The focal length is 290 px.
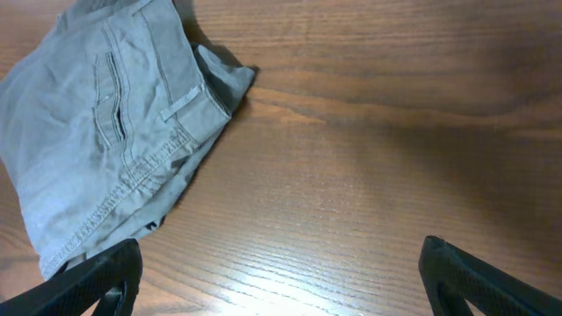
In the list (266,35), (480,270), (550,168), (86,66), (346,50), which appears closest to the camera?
(480,270)

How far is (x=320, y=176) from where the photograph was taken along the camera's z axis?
24.9 centimetres

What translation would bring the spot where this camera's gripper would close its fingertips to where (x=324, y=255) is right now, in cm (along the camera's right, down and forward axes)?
(3.8, 4.7, 14.0)

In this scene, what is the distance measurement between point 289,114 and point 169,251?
17.7 cm

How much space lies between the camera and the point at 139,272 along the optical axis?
0.315ft

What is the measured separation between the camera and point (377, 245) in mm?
224

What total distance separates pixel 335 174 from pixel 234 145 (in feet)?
0.334

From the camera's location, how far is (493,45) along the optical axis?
22.9cm

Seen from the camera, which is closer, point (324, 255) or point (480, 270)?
point (480, 270)

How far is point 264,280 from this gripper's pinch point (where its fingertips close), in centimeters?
16.7

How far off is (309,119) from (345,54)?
70 mm

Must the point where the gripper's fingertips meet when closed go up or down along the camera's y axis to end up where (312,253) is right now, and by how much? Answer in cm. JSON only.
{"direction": "down", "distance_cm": 4.6}

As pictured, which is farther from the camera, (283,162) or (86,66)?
(86,66)

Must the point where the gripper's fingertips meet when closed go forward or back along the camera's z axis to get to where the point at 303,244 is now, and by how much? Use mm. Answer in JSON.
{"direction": "forward", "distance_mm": 147}

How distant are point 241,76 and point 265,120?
0.051 meters

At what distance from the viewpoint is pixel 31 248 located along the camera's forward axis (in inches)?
13.09

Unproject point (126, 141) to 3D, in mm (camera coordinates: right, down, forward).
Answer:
(-150, -15, 280)

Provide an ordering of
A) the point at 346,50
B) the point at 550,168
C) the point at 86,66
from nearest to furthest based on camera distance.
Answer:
the point at 550,168 → the point at 346,50 → the point at 86,66

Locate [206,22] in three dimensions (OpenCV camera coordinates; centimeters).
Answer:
(-8.2, -15.3, 32.3)

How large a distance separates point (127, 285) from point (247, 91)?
0.227 m

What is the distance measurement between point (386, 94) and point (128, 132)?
0.247m

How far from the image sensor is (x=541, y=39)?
0.220 meters

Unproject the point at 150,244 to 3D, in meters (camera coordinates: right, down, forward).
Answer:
(-0.129, 0.089, 0.286)

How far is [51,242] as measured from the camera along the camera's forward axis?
11.21 inches

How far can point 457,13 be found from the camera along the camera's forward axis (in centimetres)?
24.2

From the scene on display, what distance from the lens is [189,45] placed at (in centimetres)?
29.0

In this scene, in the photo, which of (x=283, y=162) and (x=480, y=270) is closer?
(x=480, y=270)
